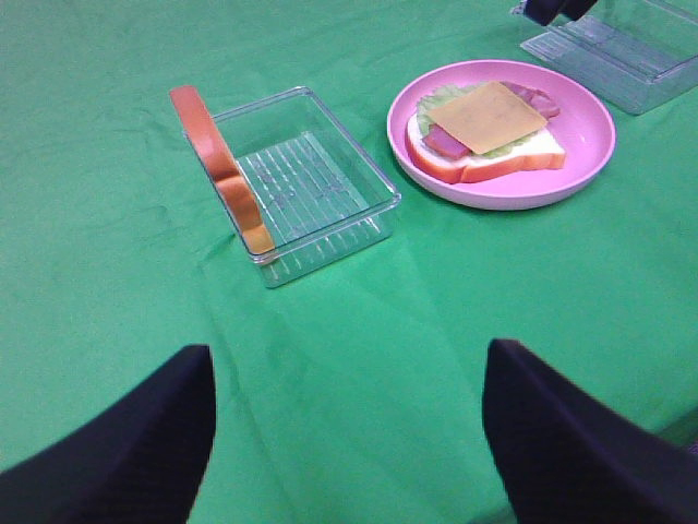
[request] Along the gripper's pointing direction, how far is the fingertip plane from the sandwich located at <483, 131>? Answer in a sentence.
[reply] The axial distance from the jaws to the sandwich located at <483, 131> is 40.2 centimeters.
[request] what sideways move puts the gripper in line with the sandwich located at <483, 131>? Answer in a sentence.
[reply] The lateral shift required before the jaws line up with the sandwich located at <483, 131> is 13.3 centimeters right.
